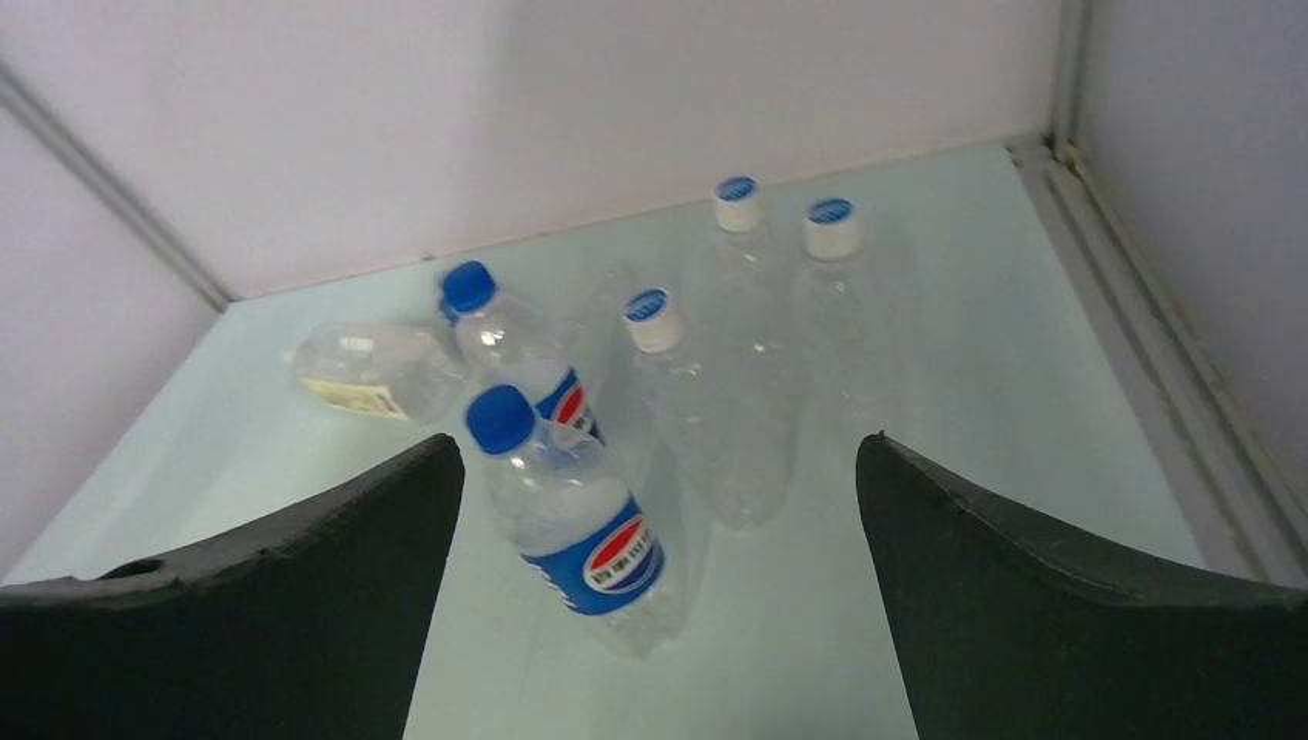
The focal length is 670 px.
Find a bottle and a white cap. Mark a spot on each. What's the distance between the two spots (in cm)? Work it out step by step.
Bottle: pixel (565, 509), depth ≈ 33.1 cm
White cap: pixel (656, 322), depth ≈ 34.8 cm
Offset in the image plane ≈ 10.4 cm
Depth offset = 34.8 - 33.1 = 1.7 cm
Distance = √(offset in the image plane² + depth offset²) = √(10.4² + 1.7²) = 10.5 cm
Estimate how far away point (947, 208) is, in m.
0.667
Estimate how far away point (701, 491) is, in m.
0.513
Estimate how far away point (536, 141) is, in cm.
80.2
